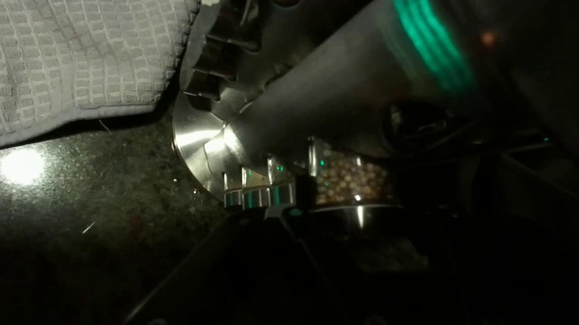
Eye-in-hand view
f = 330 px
The image puts the surface at x=134, y=66 at a depth of 12.4 inches.
In camera coordinates, the surface at x=78, y=299 has a depth of 12.0 inches.
The distance from the surface at x=106, y=268 to the surface at x=187, y=110 is 6.7 inches.
Seen from the camera, the surface at x=27, y=61 lies at a depth of 12.1 inches.
In this image, the depth of the surface at x=106, y=268 is roughly 12.5 inches.
Of the surface at x=73, y=111 and the surface at x=167, y=252, the more distant from the viewpoint is the surface at x=167, y=252.
